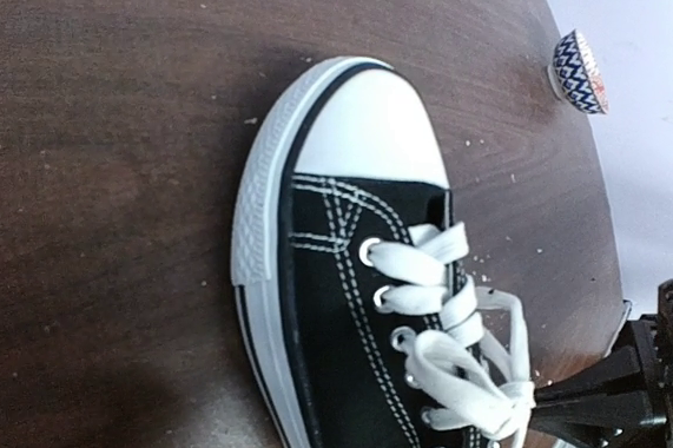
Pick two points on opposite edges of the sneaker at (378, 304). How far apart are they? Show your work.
Real span ≈ 7.9 cm
Edge pixels: (248, 353), (464, 273)
Apparent span = √((464 - 248)² + (353 - 273)²) = 230 px
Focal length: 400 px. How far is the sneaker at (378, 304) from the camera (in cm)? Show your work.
Depth = focal length · real span / apparent span = 400 · 7.9 / 230 = 13.7 cm
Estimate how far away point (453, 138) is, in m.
0.241
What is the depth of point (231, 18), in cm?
13.8
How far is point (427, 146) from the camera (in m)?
0.145
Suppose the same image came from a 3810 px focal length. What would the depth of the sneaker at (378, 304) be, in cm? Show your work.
Depth = focal length · real span / apparent span = 3810 · 7.9 / 230 = 130.9 cm
